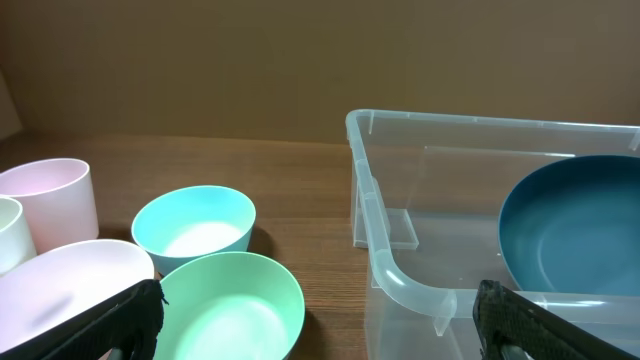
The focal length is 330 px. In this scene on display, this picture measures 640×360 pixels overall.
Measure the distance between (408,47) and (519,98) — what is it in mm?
227

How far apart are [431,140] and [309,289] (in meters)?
0.219

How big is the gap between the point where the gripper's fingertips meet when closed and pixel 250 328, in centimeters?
20.4

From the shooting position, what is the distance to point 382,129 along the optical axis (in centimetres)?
37.4

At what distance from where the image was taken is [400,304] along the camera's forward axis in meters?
0.161

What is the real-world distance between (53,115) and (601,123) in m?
1.020

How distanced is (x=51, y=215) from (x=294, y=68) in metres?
0.397

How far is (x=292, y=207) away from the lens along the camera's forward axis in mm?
433

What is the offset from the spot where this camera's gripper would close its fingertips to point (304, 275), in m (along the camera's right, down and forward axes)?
(-0.015, 0.062, 0.233)

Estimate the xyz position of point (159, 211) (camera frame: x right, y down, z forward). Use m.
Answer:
(-0.177, 0.034, 0.356)

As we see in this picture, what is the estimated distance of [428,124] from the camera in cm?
37.3

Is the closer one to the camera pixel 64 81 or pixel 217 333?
pixel 217 333

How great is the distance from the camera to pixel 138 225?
1.063ft

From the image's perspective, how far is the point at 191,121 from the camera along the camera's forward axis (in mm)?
601

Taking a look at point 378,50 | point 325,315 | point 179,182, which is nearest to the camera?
point 325,315

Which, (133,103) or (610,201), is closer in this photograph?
(610,201)

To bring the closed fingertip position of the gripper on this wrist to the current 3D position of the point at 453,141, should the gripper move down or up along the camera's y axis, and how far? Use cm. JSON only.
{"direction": "up", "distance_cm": 8.0}

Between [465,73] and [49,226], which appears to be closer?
[49,226]

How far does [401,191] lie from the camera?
41.5cm

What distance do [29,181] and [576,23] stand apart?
2.543 ft

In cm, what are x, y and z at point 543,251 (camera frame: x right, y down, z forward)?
(21.3, 6.8, 30.8)

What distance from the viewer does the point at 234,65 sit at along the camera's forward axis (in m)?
0.552

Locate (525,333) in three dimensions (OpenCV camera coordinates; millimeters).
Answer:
(46, 34, 72)

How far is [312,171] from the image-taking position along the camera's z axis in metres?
0.520

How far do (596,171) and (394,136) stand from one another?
0.643 ft

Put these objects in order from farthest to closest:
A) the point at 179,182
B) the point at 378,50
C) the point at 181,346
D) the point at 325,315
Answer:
the point at 378,50, the point at 179,182, the point at 325,315, the point at 181,346

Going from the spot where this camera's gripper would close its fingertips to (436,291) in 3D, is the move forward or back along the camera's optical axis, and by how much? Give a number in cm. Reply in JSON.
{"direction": "forward", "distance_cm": 5.1}
